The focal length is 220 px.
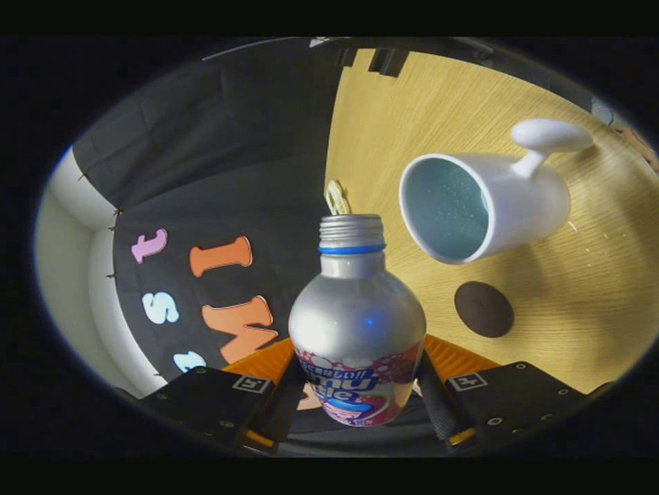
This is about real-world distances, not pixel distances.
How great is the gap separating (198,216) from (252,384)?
2.438 ft

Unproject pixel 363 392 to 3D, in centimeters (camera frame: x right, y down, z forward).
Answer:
(1.4, 7.9, 8.5)

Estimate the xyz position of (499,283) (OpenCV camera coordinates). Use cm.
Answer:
(14.0, 3.3, 14.6)

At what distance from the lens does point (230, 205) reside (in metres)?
0.67

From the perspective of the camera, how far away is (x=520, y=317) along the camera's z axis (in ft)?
0.41

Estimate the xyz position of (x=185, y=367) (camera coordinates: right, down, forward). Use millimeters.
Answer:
(-576, 513, 613)

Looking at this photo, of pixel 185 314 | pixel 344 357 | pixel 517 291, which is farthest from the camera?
pixel 185 314

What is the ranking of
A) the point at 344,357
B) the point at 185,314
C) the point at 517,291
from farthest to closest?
the point at 185,314, the point at 517,291, the point at 344,357

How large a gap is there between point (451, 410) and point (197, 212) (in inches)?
31.88

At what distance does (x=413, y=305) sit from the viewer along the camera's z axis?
9.3 cm

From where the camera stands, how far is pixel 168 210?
0.65 metres

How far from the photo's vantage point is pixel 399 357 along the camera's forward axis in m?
0.08

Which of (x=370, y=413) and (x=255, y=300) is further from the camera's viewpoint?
(x=255, y=300)

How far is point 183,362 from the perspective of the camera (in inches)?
24.35

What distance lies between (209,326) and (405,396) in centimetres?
73.6

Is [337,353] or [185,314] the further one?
[185,314]

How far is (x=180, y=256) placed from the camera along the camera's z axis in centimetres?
65.1

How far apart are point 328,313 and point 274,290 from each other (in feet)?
2.04

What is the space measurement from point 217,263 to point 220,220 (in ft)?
0.52

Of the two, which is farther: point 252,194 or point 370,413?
point 252,194

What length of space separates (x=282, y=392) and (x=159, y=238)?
84.0 cm

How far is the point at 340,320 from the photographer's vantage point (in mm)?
84

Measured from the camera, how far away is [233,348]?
641 mm
